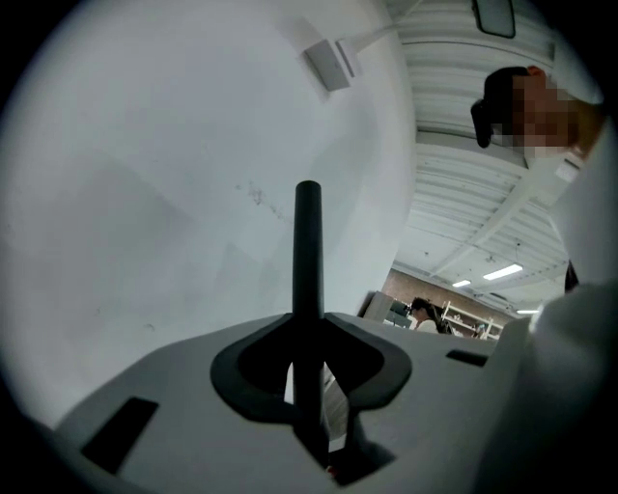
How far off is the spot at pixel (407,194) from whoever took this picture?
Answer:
1265 mm
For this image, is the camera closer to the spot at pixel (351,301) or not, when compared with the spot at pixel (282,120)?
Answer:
nope
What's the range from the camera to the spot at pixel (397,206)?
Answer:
920 mm
